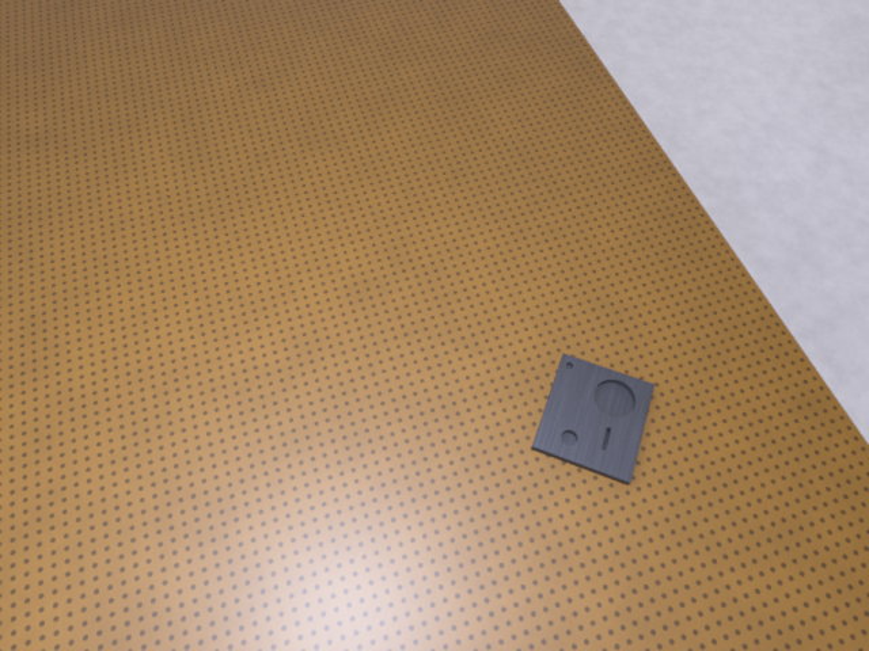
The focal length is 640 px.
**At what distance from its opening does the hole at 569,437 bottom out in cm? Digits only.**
0.8

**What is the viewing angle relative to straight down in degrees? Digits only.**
30

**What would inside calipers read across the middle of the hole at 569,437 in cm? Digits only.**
1.6

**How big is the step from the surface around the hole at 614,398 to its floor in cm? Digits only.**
0.8

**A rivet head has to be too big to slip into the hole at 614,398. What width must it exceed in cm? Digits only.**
4.2

